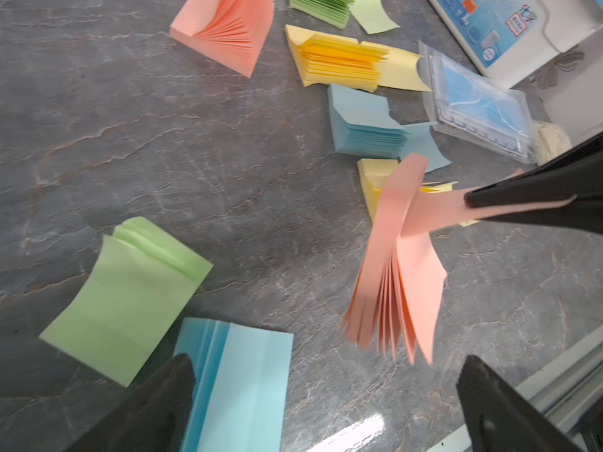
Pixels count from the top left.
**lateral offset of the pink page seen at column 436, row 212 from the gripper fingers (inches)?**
Right: 2.0 in

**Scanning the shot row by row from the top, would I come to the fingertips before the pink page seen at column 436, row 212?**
No

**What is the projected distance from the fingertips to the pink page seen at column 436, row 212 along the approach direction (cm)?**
5.1 cm

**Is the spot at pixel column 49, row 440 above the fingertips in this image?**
No

